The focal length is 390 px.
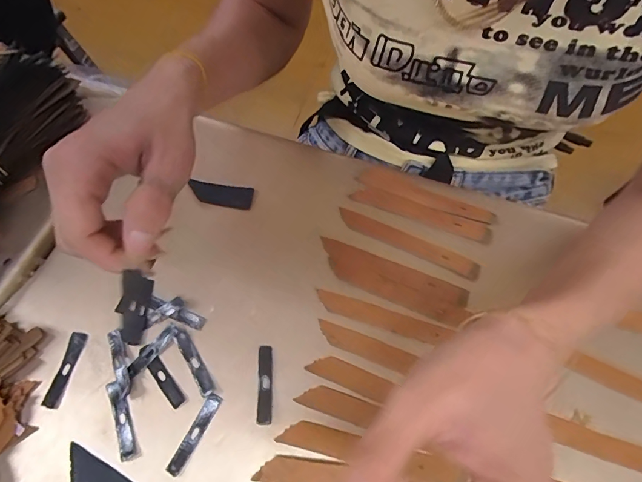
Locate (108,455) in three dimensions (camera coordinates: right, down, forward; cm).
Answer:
(-14.5, 14.6, 26.5)

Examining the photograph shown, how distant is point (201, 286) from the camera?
0.32 metres

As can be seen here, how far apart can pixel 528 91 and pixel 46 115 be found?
40.1cm

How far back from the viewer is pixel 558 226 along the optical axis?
1.146 ft

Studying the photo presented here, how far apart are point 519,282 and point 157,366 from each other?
296 mm

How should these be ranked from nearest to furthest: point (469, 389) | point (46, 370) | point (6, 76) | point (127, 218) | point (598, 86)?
point (469, 389) < point (127, 218) < point (598, 86) < point (46, 370) < point (6, 76)

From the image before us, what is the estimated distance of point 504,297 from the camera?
1.036 feet

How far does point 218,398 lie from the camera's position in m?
0.28

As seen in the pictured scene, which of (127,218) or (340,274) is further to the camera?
(340,274)

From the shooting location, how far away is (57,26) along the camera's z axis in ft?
2.69

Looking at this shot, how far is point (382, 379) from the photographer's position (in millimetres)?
281

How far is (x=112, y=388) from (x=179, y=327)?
60 mm

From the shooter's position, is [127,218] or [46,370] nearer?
[127,218]

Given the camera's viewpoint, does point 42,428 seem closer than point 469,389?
No

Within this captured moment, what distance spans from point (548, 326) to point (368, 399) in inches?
5.37

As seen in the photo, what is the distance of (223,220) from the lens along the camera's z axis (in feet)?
1.13

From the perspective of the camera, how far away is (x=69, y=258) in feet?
1.08

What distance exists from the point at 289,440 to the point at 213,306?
116 millimetres

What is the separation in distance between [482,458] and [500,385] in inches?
1.21

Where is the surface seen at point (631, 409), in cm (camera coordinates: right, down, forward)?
(22.4, 12.1, 28.0)

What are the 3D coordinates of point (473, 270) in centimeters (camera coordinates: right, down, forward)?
(12.7, 2.5, 32.5)

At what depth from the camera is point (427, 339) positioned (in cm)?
29.5

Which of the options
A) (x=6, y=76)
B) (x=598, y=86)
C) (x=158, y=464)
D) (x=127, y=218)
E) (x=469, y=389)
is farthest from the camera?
(x=6, y=76)
